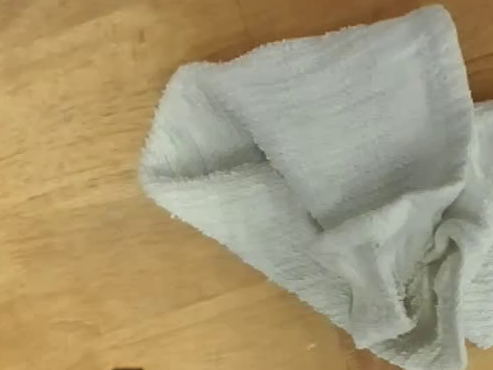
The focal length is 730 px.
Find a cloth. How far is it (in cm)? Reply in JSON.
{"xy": [382, 188], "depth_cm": 33.6}
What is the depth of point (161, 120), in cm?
36.1
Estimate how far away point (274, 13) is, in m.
0.355
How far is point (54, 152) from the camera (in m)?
0.371
